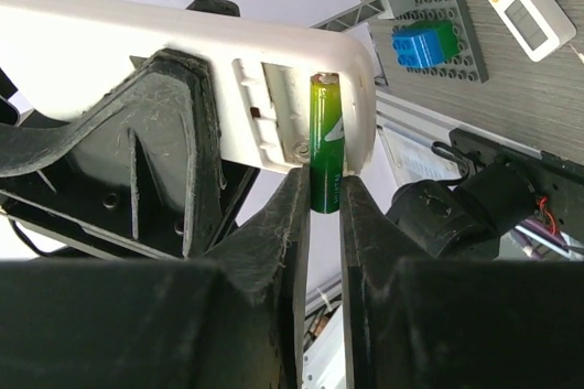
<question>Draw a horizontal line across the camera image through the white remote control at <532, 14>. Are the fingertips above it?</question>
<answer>No</answer>
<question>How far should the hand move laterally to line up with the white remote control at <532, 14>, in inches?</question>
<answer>Right 6 in</answer>
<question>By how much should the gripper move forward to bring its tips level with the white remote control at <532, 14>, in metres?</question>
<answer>Around 0.19 m</answer>
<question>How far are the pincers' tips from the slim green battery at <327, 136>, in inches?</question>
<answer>Around 1 in</answer>
